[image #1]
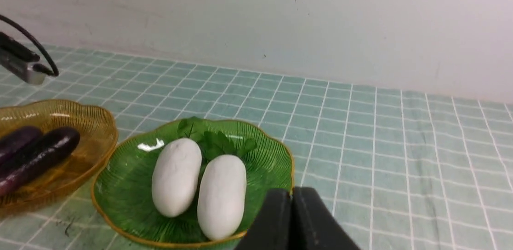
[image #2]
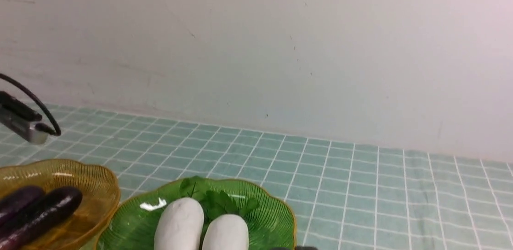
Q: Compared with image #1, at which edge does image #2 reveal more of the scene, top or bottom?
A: Top
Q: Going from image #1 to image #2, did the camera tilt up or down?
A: Up
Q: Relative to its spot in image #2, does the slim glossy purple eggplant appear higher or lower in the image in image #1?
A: Higher
